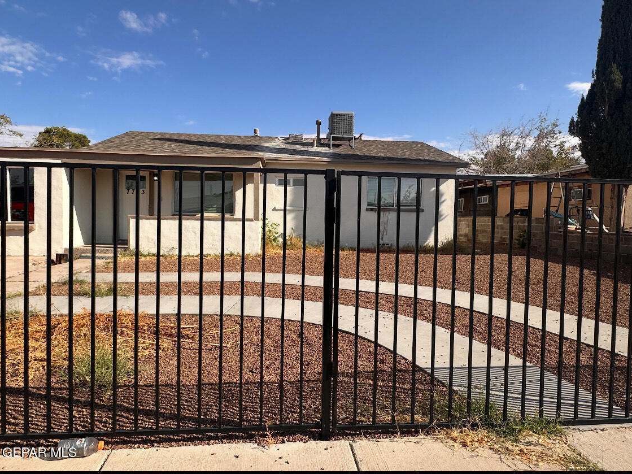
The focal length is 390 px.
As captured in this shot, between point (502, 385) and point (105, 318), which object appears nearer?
point (502, 385)

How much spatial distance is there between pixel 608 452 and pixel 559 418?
1.05 ft

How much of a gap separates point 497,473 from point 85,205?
1267cm

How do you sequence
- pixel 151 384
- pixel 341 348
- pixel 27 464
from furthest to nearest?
pixel 341 348 > pixel 151 384 > pixel 27 464

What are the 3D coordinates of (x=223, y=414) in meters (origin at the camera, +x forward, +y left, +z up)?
(2.79, 0.65, -1.25)

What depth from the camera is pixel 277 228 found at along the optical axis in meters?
13.1

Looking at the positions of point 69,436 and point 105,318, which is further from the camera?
point 105,318

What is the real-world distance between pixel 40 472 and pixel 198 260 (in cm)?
812

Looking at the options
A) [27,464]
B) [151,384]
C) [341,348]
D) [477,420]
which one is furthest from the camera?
[341,348]

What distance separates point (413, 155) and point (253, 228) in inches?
289

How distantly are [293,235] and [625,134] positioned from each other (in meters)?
9.82

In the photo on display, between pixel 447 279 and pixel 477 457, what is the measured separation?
19.0 feet

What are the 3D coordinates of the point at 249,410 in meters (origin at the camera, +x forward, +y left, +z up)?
(2.84, 0.48, -1.25)

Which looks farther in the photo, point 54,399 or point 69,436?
point 54,399

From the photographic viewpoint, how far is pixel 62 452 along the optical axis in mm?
2284

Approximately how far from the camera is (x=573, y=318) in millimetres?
5187

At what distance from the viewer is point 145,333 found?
176 inches

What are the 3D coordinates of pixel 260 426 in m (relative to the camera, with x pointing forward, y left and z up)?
(2.48, 0.35, -1.19)

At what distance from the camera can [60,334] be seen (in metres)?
4.29

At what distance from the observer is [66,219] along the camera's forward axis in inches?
420

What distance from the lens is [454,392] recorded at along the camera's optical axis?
121 inches

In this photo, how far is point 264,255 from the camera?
101 inches

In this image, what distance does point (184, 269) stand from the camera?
28.2 ft
